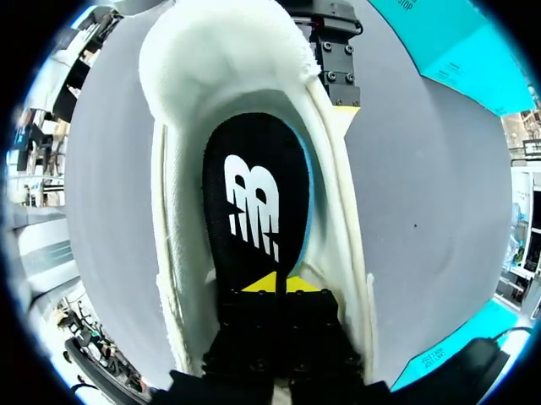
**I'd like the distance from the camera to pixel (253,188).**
The camera is 96 millimeters from pixel (253,188).

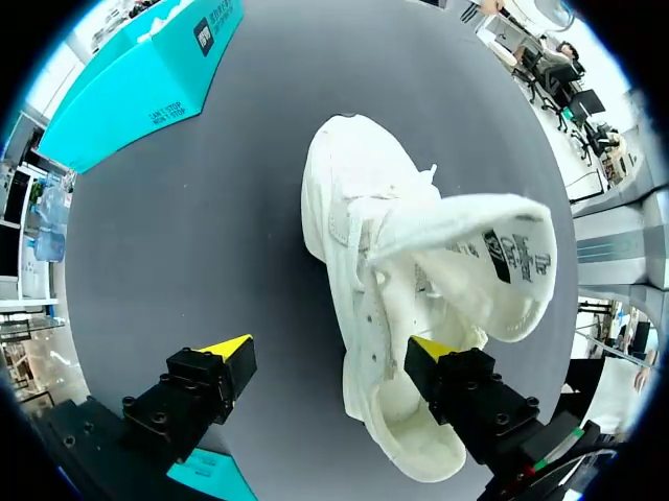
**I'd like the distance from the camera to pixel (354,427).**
The camera is 182 millimeters from pixel (354,427).

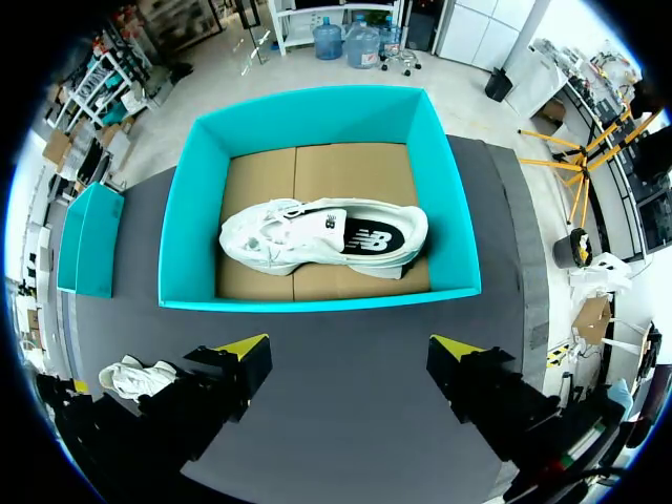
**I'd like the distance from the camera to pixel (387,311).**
The camera is 327 millimeters from pixel (387,311).

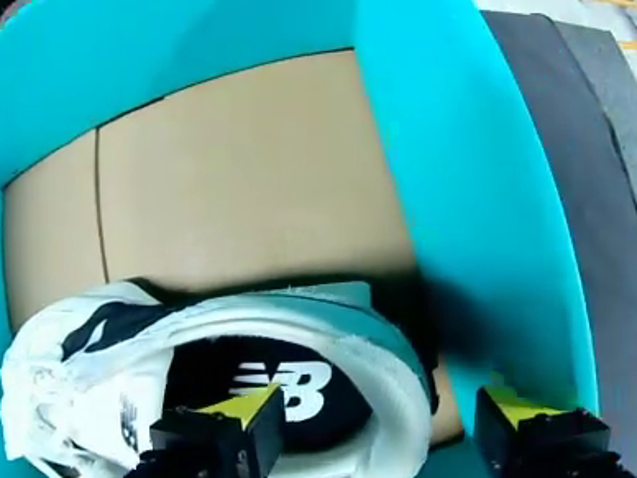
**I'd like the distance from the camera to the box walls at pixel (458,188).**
The camera is 117 millimeters from the box walls at pixel (458,188).

